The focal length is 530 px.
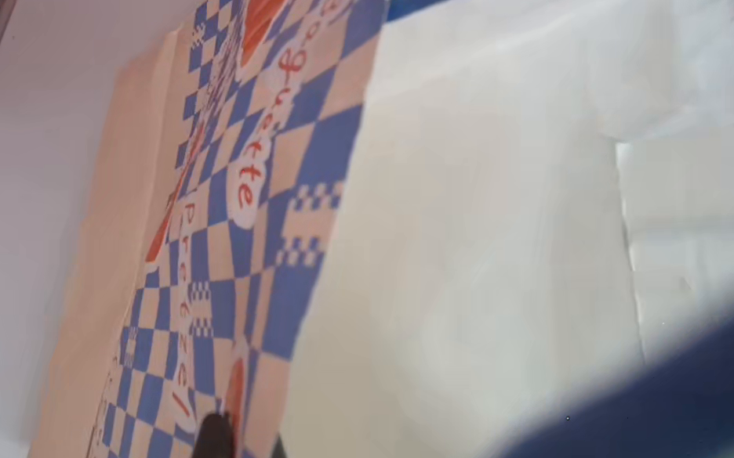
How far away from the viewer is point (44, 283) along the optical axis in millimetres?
358

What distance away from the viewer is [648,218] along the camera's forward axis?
0.810 ft

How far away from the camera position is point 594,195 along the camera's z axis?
244mm

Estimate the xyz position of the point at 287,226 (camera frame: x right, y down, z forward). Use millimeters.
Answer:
(-13, 0, 84)

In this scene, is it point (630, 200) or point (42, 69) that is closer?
point (630, 200)

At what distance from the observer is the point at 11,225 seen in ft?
1.178

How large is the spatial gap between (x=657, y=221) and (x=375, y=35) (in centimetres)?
20.0

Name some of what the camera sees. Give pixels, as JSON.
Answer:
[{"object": "blue cord handle", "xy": [688, 409]}]

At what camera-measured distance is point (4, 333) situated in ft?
1.131

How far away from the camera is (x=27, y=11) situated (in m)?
0.393

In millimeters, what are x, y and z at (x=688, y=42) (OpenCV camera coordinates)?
(105, -62, 209)

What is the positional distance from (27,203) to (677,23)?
15.86 inches

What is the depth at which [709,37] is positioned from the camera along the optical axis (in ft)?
0.691

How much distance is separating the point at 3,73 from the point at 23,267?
161mm

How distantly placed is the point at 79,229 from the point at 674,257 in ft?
1.165

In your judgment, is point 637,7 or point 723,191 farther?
point 723,191

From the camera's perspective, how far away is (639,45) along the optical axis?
0.207 m
